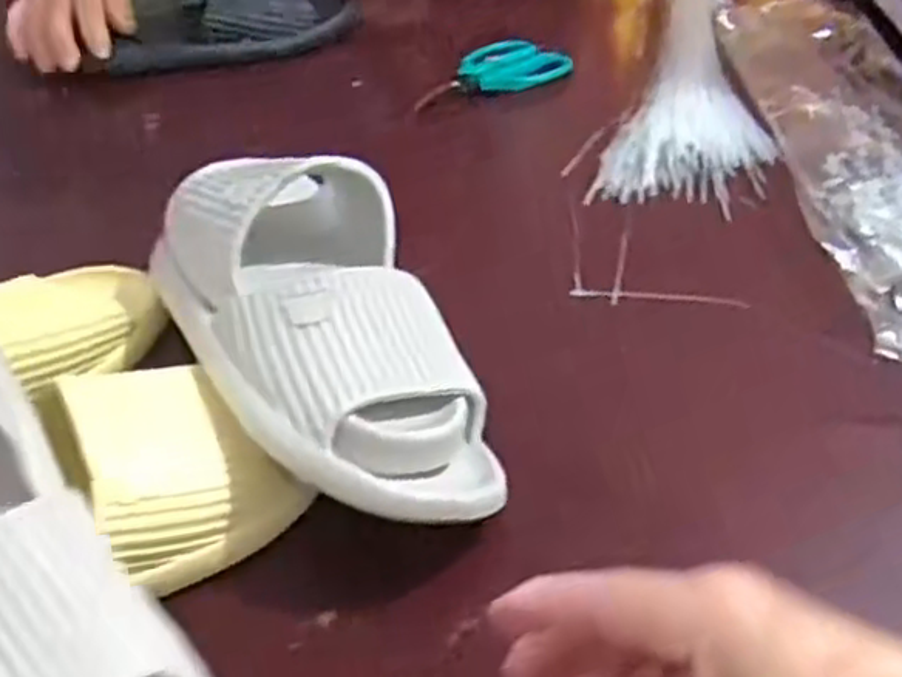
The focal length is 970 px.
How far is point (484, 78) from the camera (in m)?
0.785
